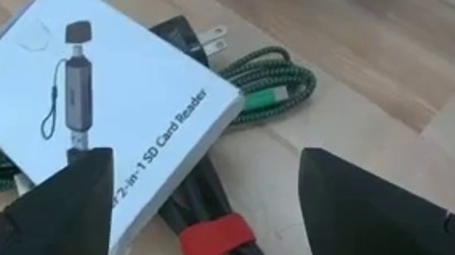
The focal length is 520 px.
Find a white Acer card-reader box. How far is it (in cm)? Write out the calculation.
Pixel: (80, 84)
Edges: (33, 180), (151, 34)
Size in the image = sqrt((151 - 33)^2 + (180 - 34)^2) = 188 px
Actual size ≈ 8.2 cm
Distance = focal length * actual size / size in the image = 520 * 8.2 / 188 = 22.7 cm
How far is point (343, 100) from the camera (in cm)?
26.3
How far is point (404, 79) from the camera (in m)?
0.264
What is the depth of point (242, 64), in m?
0.267
